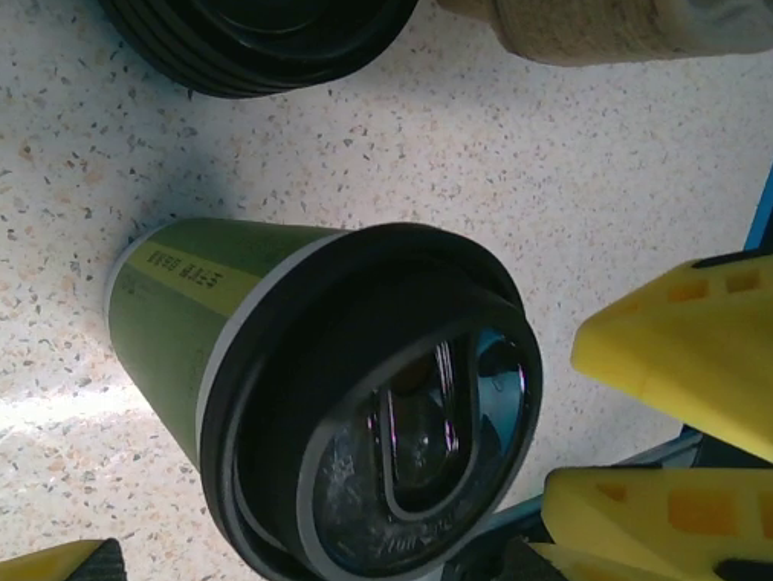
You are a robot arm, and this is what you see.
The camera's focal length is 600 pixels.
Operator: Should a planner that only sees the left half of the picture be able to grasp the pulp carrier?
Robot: No
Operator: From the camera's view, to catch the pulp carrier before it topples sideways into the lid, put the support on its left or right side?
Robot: Left
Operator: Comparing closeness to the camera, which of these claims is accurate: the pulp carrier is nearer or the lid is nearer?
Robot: The lid is nearer
